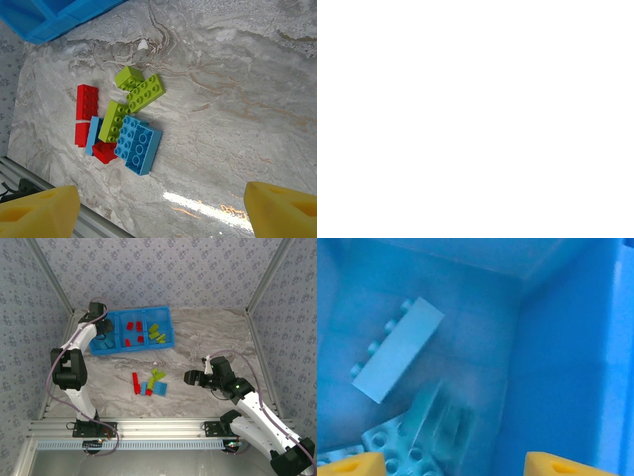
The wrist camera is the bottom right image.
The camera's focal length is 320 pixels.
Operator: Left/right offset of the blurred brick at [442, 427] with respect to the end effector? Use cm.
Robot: 0.7 cm left
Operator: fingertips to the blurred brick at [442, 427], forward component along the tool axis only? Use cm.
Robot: approx. 9.7 cm
